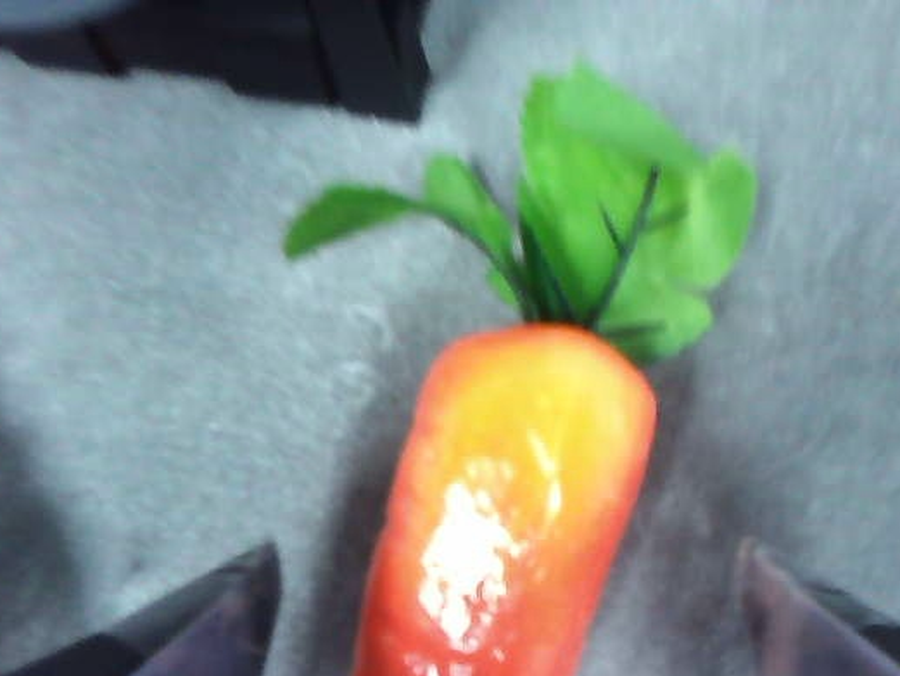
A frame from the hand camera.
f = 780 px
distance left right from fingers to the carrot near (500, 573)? Left: 2 mm
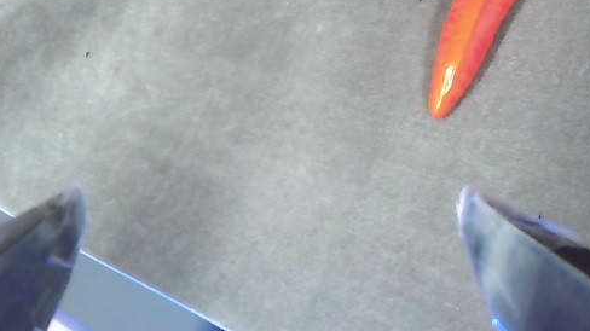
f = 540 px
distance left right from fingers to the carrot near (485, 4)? Right: 128 mm
